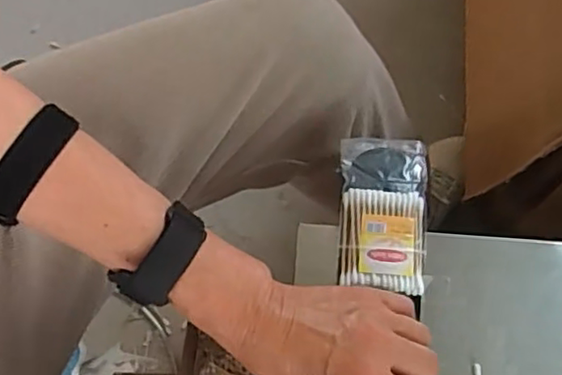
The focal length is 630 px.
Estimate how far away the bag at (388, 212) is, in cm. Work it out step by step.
Edges: (384, 138), (380, 289)
Physical span ≈ 11.2 cm
Apparent span = √((384 - 380)² + (289 - 138)²) = 151 px
Depth = focal length · physical span / apparent span = 630 · 11.2 / 151 = 46.7 cm
